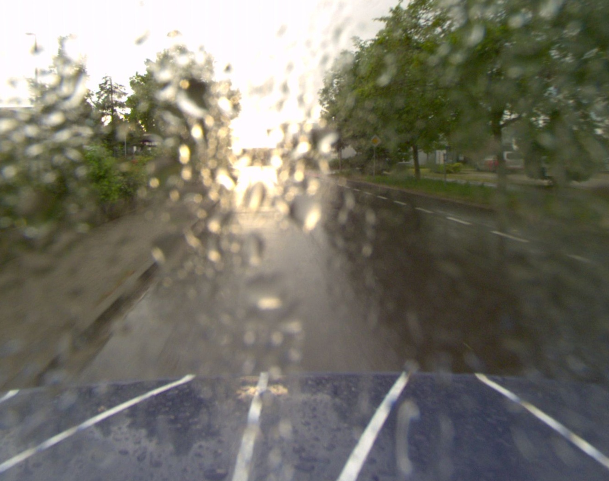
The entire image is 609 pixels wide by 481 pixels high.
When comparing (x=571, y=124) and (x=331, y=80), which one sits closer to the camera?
(x=571, y=124)

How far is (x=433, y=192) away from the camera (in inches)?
638

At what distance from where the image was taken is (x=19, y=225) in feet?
20.1

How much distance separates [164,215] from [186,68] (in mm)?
21939

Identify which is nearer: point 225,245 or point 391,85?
point 225,245

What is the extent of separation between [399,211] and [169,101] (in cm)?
2386

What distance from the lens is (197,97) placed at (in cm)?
3014

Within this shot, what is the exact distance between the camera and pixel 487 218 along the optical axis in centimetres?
1103

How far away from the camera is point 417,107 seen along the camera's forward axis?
15.5 m

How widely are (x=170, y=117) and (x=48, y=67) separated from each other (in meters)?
17.4

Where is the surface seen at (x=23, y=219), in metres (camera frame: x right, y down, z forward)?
(-4.45, -0.31, 6.27)

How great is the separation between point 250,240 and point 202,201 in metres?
7.63

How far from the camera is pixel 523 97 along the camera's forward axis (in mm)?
12681

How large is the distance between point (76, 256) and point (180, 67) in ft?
91.8

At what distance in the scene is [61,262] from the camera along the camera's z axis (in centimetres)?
630

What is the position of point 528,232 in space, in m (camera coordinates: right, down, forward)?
(4.55, -0.24, 9.26)

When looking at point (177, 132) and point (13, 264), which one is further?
point (177, 132)

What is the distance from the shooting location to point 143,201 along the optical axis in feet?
40.0

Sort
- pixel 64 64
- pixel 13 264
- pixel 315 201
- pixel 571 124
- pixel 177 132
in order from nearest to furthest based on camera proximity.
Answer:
pixel 13 264 < pixel 571 124 < pixel 64 64 < pixel 315 201 < pixel 177 132

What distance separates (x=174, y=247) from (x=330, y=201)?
886 cm

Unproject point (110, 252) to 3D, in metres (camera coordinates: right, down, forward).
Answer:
(-3.40, 0.20, 7.13)

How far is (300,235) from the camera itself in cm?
901

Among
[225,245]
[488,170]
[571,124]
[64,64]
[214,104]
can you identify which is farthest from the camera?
[488,170]
